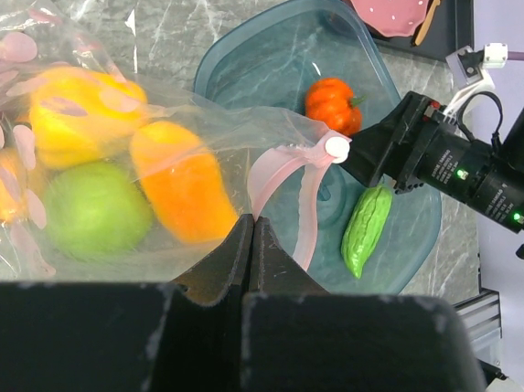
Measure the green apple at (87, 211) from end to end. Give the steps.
Actual size: about 7.4 cm
Endpoints: (47, 222), (144, 198)
Size in pixels = sqrt((144 - 47)^2 + (222 - 198)^2) = 100 px
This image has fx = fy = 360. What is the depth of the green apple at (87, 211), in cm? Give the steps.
Distance from the camera = focal length * actual size / size in pixels = 360 * 7.4 / 100 = 26.6 cm
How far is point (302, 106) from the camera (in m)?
0.47
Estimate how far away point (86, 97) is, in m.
0.28
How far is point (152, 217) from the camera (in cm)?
29.0
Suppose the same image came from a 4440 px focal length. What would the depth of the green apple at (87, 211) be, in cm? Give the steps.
Distance from the camera = focal length * actual size / size in pixels = 4440 * 7.4 / 100 = 328.6 cm
